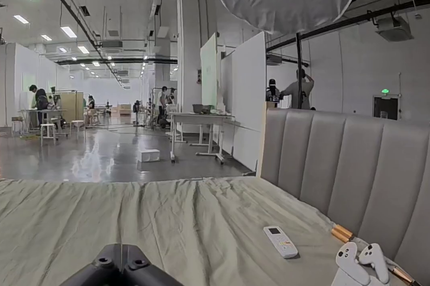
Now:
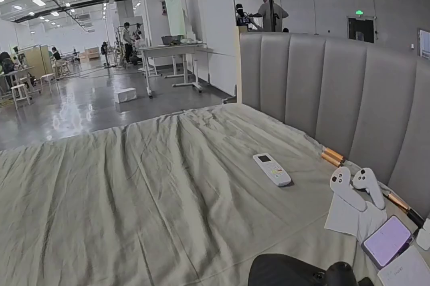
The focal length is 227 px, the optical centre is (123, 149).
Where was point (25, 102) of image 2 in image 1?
[50, 141]
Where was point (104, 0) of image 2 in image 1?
[144, 60]
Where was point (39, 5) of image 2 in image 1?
[83, 52]
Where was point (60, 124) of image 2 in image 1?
[79, 170]
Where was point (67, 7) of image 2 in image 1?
[108, 60]
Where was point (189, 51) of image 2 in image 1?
[217, 121]
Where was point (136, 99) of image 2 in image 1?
[159, 161]
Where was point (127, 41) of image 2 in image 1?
[161, 104]
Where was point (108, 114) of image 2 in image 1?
[128, 171]
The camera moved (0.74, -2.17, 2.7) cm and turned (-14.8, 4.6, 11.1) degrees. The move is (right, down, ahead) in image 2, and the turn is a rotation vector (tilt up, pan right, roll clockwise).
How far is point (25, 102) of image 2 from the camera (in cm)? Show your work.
Same point in image 1: (50, 141)
Lens distortion: too large to triangulate
Depth by eye ≈ 480.9 cm
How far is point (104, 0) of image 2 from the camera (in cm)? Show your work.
Same point in image 1: (144, 60)
Lens distortion: too large to triangulate
Depth by eye ≈ 620.2 cm
